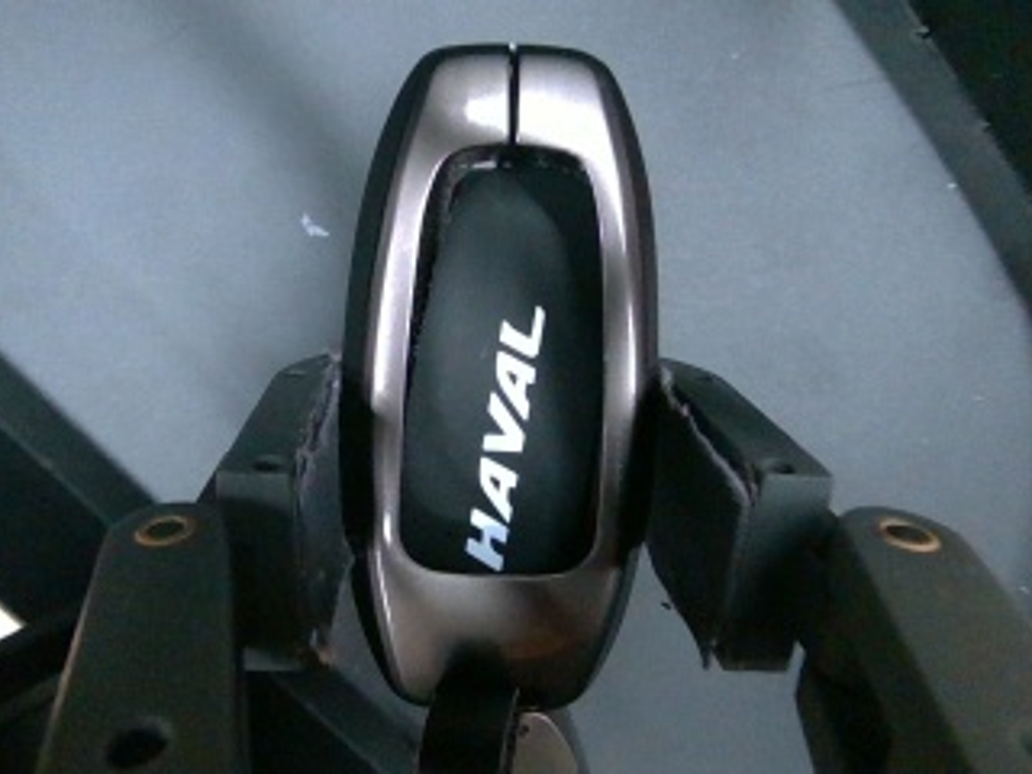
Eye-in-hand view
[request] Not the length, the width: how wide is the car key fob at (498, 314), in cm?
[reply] Something like 3.6 centimetres.
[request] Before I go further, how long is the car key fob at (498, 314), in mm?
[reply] around 73 millimetres
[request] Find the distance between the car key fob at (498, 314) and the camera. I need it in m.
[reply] About 0.082 metres.
